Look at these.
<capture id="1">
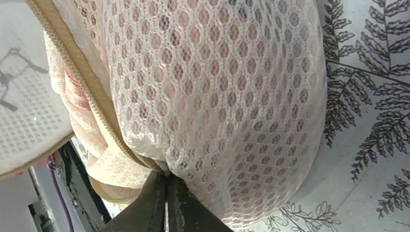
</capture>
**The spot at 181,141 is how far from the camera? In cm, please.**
10.4

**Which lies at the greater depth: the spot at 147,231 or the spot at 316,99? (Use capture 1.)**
spot at 316,99

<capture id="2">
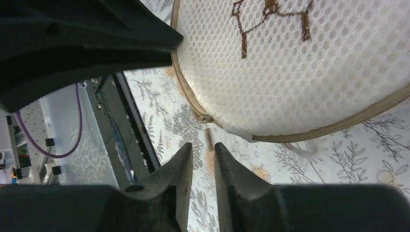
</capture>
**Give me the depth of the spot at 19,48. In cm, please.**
11.6

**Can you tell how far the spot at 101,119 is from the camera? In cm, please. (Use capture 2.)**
46.3

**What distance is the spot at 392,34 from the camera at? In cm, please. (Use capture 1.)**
9.4

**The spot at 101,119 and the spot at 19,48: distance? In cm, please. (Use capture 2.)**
37.0

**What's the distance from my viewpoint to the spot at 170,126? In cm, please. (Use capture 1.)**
10.1

